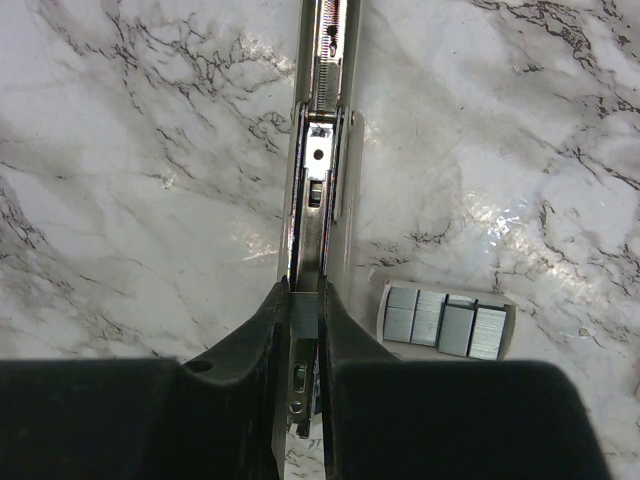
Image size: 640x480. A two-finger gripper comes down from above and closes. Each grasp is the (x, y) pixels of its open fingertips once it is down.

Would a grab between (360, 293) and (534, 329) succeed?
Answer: Yes

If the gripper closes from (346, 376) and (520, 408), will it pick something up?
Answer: No

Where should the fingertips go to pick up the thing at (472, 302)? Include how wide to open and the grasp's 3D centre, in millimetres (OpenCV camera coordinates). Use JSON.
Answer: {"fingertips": [[356, 284], [537, 346]], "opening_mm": 88, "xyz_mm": [58, 34, 182]}

